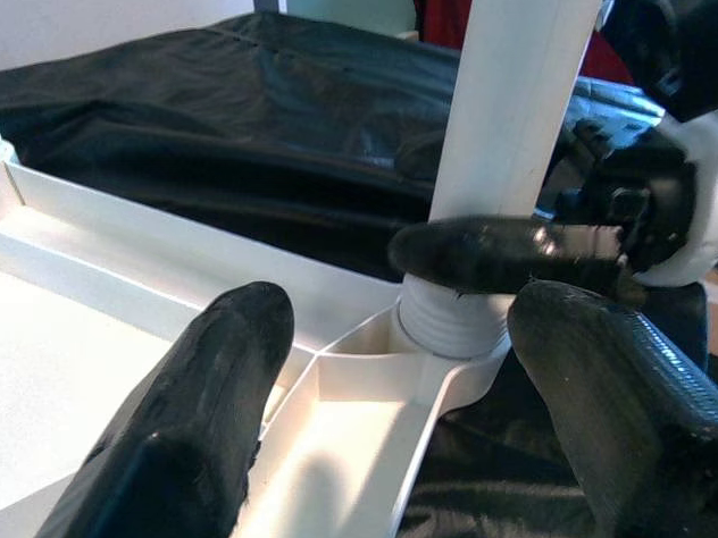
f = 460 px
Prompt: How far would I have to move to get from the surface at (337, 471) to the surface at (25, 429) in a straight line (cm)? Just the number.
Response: 11.7

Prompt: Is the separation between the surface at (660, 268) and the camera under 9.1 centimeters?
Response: No.

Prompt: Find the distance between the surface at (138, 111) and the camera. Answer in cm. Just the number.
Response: 33.5

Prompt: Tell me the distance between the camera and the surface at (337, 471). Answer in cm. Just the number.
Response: 16.8

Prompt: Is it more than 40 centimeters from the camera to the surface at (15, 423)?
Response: No.

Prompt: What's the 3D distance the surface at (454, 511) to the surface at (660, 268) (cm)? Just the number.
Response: 12.6

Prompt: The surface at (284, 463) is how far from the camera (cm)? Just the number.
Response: 17.0

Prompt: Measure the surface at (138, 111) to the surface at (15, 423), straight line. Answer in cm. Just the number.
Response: 23.8

